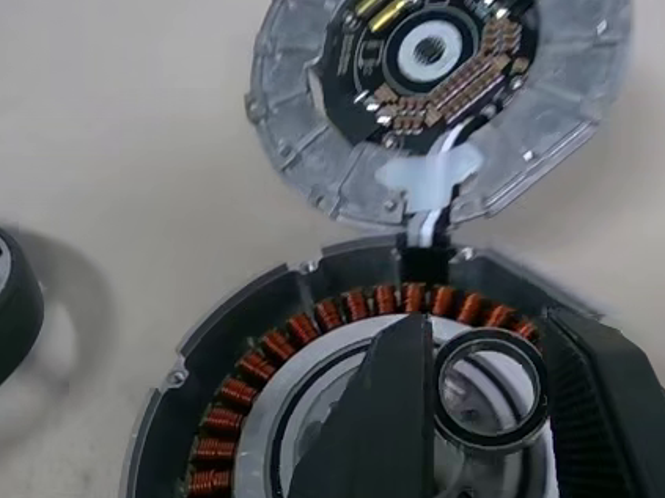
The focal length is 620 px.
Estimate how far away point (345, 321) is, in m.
0.13
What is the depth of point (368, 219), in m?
0.14
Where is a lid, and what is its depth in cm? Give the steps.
Location: (440, 52)
Endpoints: (255, 58), (626, 58)
Size in pixels = 626 - 255 = 371 px
Real size ≈ 9.1 cm
Depth = focal length · real size / size in pixels = 620 · 9.1 / 371 = 15.2 cm
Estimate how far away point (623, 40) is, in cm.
13.0
